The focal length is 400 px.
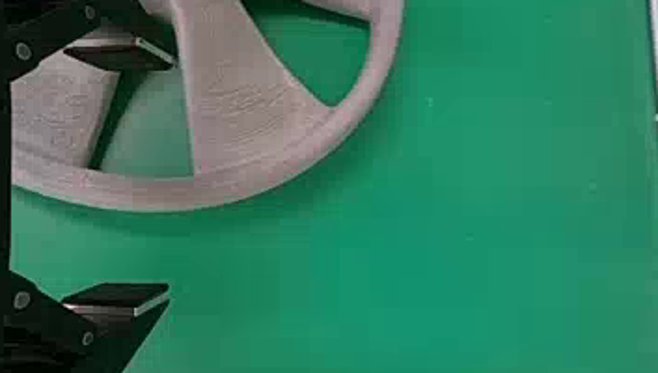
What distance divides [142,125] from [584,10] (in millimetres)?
422

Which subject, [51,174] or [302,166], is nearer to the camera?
[51,174]

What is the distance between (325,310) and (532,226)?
19.0cm

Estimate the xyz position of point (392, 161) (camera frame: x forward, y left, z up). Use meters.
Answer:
(0.297, -0.047, 0.019)

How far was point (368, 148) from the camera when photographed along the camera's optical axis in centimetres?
29.2

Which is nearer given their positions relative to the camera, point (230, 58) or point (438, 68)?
point (230, 58)

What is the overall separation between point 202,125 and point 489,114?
23.0 centimetres

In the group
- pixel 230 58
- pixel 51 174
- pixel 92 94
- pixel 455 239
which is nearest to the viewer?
pixel 51 174

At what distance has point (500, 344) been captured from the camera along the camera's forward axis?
0.997 ft

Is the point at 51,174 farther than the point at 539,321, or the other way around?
the point at 539,321

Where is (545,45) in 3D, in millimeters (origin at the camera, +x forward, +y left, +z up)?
(364, -204, 133)

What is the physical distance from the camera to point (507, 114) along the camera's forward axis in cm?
33.8

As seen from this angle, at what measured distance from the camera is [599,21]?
394 millimetres

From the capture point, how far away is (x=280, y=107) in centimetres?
25.7

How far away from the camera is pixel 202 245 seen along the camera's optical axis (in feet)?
0.812

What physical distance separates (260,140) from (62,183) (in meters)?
0.104

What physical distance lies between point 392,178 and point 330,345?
123 mm

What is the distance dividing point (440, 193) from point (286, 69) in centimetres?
14.7

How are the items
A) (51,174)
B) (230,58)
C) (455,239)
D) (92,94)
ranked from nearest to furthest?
(51,174) < (92,94) < (230,58) < (455,239)

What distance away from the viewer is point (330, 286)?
269mm

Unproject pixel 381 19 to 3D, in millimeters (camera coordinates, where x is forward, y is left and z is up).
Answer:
(260, -34, 110)

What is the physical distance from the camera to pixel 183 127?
0.248 meters

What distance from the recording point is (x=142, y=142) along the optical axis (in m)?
0.241
